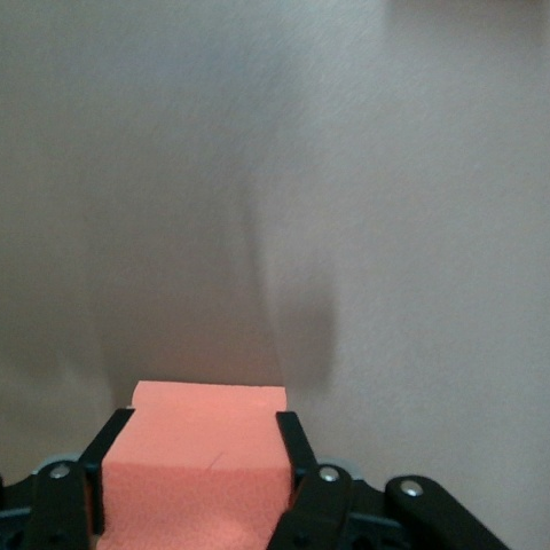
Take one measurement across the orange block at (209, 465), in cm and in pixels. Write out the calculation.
Actual size ~ 5.1 cm
Edge pixels: (102, 465), (289, 465)
Apparent size = 289 - 102 = 187 px
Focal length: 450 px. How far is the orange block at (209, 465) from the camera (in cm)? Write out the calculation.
Distance from the camera = focal length * actual size / apparent size = 450 * 5.1 / 187 = 12.3 cm
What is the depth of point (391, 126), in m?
0.17
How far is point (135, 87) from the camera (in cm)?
17.0
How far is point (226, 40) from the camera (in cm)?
16.7
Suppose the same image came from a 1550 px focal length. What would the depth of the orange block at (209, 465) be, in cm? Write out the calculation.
Distance from the camera = focal length * actual size / apparent size = 1550 * 5.1 / 187 = 42.3 cm
